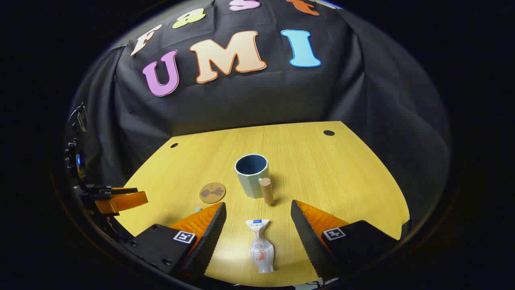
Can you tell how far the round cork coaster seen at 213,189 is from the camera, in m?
approx. 0.336 meters
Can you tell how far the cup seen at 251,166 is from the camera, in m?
approx. 0.324 meters
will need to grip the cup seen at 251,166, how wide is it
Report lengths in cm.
approx. 6.4 centimeters
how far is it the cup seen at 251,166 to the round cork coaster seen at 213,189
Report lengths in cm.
approx. 13.7 centimeters
